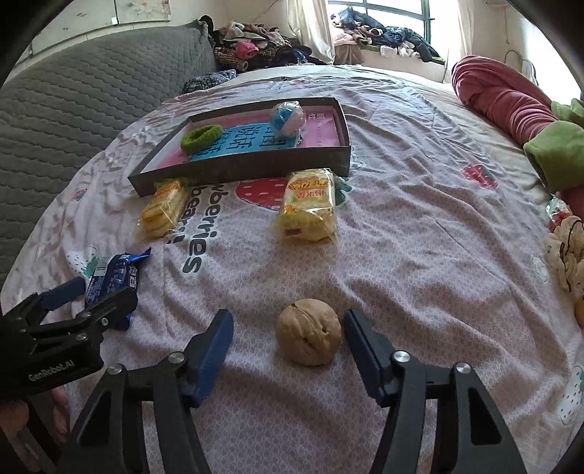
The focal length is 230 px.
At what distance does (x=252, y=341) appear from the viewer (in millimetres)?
120

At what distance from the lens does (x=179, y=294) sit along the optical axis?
0.473 ft

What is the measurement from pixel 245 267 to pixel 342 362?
89mm

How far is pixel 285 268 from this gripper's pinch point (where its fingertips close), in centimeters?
3.2

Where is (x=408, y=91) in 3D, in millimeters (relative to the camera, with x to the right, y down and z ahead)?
(361, -501, 475)

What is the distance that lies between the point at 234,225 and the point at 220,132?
235 mm

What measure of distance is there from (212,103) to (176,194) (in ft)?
1.58

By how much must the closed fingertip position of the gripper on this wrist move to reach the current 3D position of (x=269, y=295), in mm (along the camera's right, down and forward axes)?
(-14, -12, 6)

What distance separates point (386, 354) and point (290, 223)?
0.10 metres

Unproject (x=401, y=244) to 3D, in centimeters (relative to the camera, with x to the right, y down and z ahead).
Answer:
(8.5, -0.8, 15.5)

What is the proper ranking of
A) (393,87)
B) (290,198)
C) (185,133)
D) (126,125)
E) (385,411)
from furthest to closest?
1. (126,125)
2. (393,87)
3. (185,133)
4. (290,198)
5. (385,411)

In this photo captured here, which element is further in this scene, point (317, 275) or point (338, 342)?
point (317, 275)

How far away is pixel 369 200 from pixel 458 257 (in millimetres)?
96

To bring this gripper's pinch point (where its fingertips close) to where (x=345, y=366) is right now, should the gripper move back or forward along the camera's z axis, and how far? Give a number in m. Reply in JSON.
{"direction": "back", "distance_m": 0.024}

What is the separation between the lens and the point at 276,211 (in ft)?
0.65

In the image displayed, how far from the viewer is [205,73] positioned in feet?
3.42

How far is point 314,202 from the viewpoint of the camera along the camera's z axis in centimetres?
15.3

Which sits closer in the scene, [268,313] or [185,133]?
[268,313]

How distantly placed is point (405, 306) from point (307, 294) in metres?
0.06

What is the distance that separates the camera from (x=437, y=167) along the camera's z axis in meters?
0.22

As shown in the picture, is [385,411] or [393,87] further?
[393,87]

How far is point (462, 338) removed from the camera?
98 millimetres

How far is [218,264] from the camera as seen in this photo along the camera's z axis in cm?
16.0

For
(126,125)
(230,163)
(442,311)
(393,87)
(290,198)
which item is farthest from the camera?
(126,125)

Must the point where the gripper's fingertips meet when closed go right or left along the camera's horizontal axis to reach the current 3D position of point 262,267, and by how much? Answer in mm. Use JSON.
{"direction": "left", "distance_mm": 20}

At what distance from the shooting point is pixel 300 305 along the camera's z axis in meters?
0.11

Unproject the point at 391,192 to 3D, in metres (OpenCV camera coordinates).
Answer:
(0.098, -0.061, 0.196)
